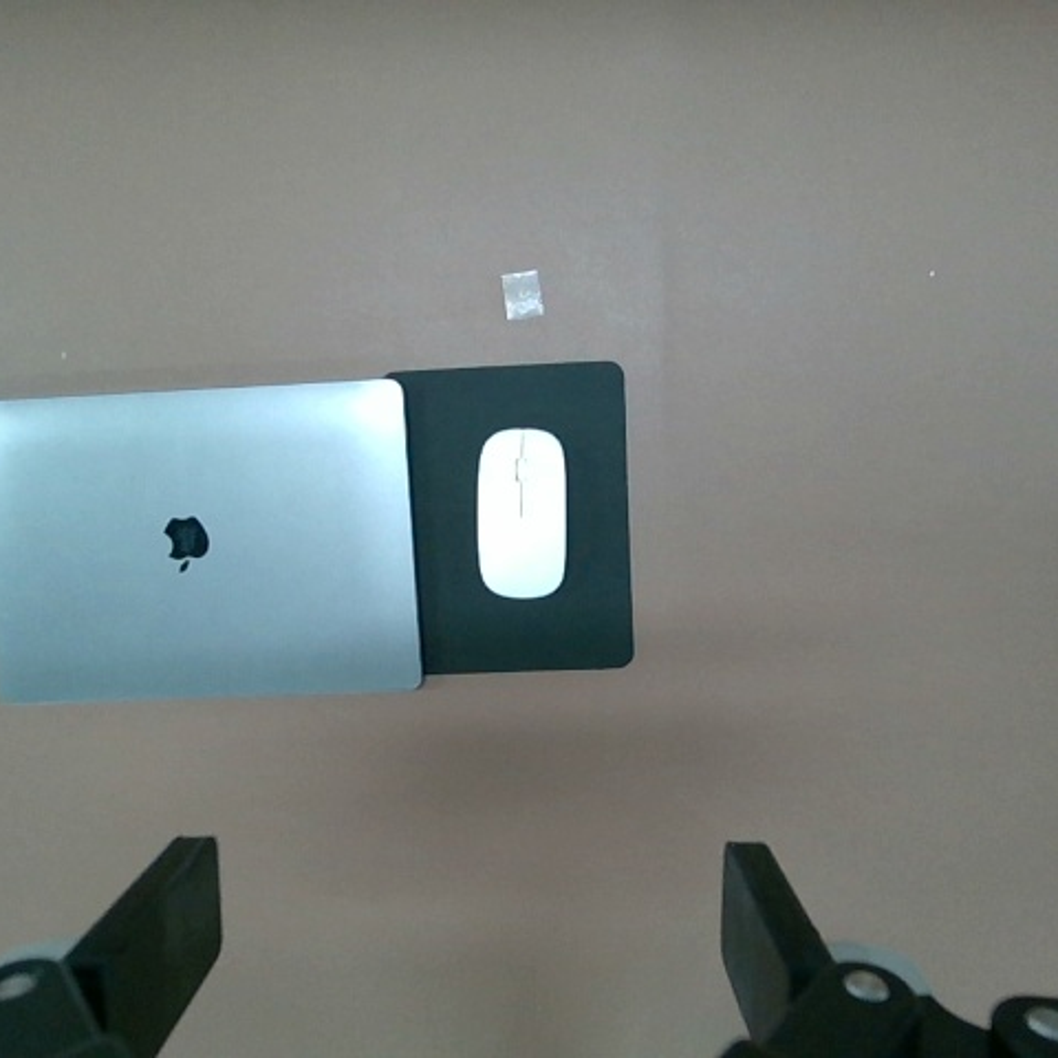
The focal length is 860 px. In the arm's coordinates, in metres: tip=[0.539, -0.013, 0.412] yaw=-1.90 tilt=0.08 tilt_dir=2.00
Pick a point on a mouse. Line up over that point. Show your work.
Mouse: at (523, 512)
Spot straight below the gripper: (546, 544)
Error right in the picture ≈ -0.014 m
Error up in the picture ≈ 0.023 m
Picture right, in the arm's axes = (cos(yaw), sin(yaw)) = (cos(-1.90), sin(-1.90)) = (-0.323, -0.946)
Picture up, in the arm's axes = (-sin(yaw), cos(yaw)) = (0.946, -0.323)
Move = error right · picture right + error up · picture up = -0.014 · (-0.323, -0.946) + 0.023 · (0.946, -0.323) = (0.026, 0.006) m
Goal = tip + move = (0.539, -0.013) + (0.026, 0.006) = (0.565, -0.007) m
Length of the move = √(0.026² + 0.006²) = 0.027 m
Lined up before moving (within 0.02 m)? 0.027 ≥ 0.02, so no
